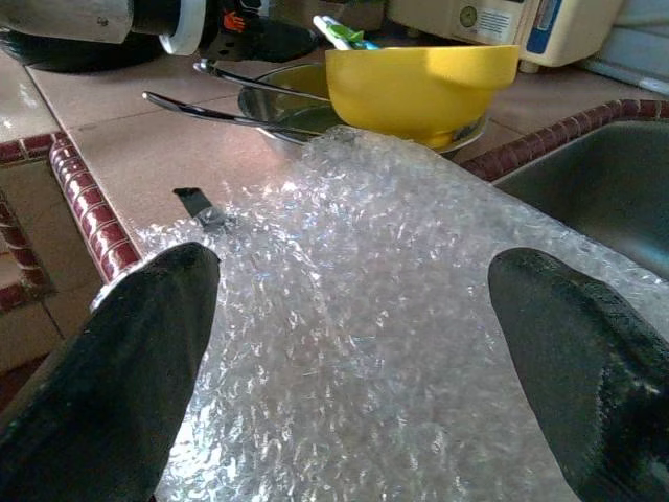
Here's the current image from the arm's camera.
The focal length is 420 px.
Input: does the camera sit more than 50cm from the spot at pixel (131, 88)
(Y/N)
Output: N.
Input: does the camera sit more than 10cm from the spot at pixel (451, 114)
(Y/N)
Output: Y.
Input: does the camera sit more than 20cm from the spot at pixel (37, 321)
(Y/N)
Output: Y.
